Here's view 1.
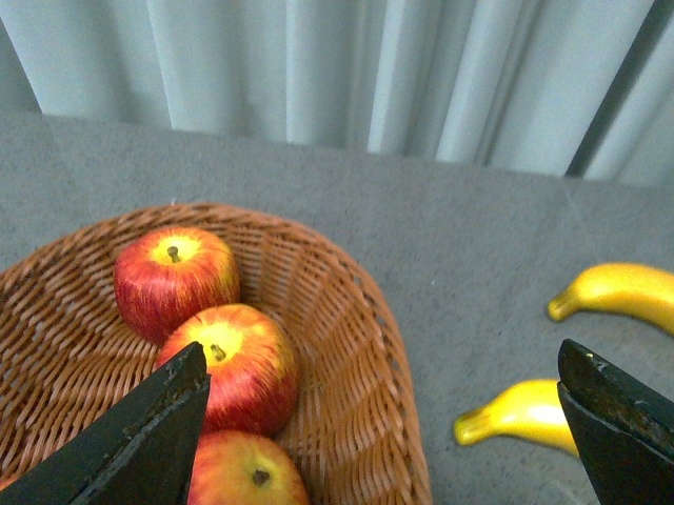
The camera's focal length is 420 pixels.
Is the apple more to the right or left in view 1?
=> Left.
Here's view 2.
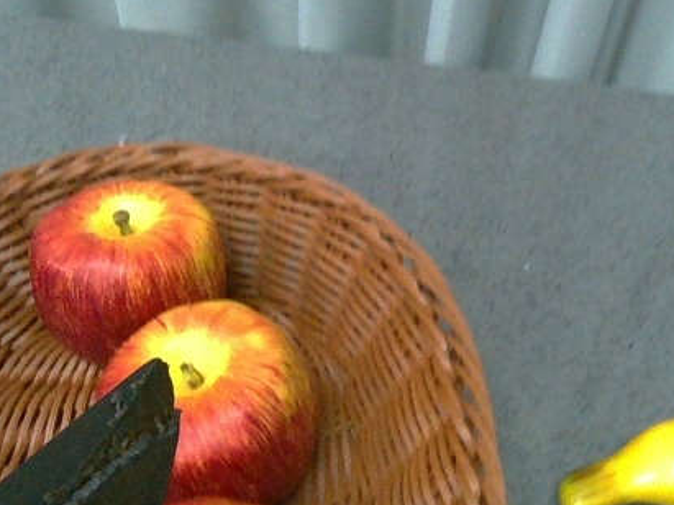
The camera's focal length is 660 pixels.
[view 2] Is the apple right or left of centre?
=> Left.
